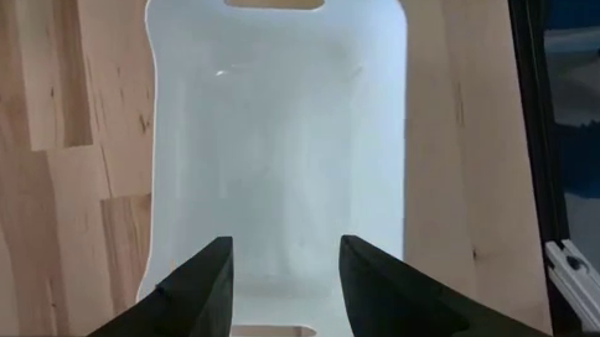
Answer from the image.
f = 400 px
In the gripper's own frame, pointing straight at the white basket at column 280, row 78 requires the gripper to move up.
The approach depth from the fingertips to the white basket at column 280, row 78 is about 21.1 cm.
